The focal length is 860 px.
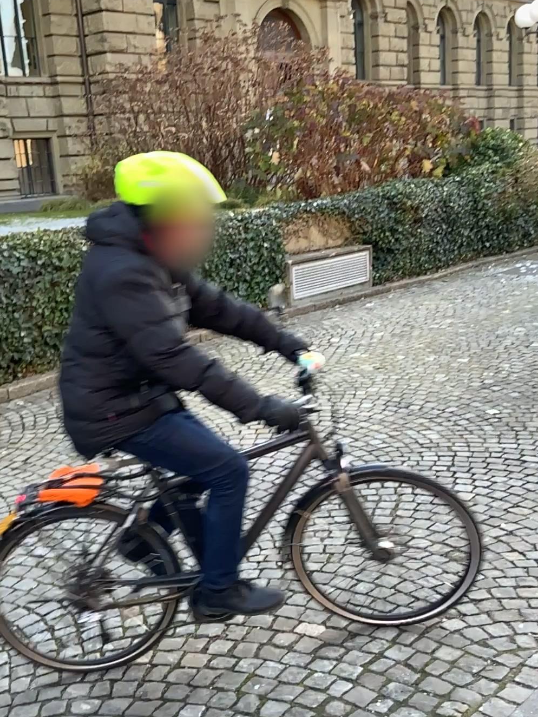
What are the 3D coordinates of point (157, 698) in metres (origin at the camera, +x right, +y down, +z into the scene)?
(-0.38, 1.15, 2.89)

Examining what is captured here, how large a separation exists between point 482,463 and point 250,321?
93.2 inches

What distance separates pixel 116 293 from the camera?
2484mm

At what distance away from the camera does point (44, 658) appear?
3.21 metres

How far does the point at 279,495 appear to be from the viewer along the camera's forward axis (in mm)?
3001

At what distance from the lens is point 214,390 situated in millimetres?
2563

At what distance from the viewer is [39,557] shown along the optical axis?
156 inches

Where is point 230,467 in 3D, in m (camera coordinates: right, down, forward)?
(-0.12, 0.35, 2.75)

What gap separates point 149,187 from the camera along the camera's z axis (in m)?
2.46

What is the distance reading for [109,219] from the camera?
8.27 ft

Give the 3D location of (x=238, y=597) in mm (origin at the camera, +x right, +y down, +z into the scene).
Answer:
(-104, 818, 2931)

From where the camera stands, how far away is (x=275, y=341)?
9.96 feet

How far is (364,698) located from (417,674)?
0.23 metres

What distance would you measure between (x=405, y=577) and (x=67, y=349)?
6.05 ft

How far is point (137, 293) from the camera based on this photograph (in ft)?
8.18
